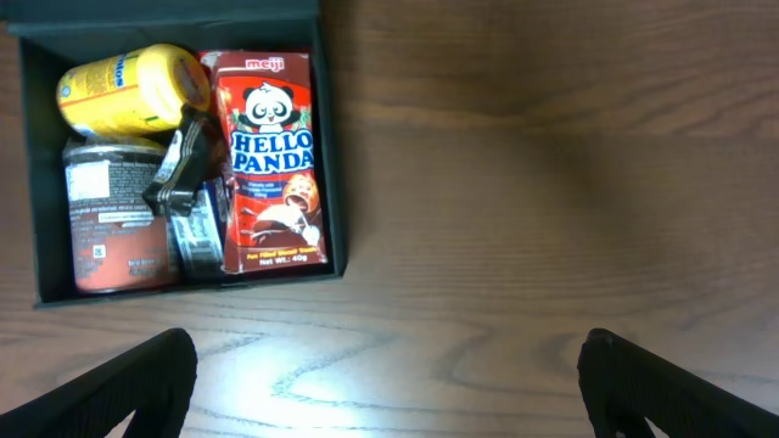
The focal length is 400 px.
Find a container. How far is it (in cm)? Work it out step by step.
Pixel: (123, 93)
Edge pixels: (122, 55), (144, 133)
Apparent size = sqrt((144 - 122)^2 + (133 - 55)^2) = 81 px
Actual size: about 5.3 cm
Distance = focal length * actual size / apparent size = 400 * 5.3 / 81 = 26.2 cm
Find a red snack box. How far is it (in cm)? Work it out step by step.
Pixel: (261, 80)
Edge pixels: (254, 53), (277, 267)
Apparent size = sqrt((277 - 254)^2 + (267 - 53)^2) = 215 px
Actual size: about 13.7 cm
Distance = focal length * actual size / apparent size = 400 * 13.7 / 215 = 25.5 cm
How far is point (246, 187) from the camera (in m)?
0.248
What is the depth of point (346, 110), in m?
0.346
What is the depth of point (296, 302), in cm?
33.8
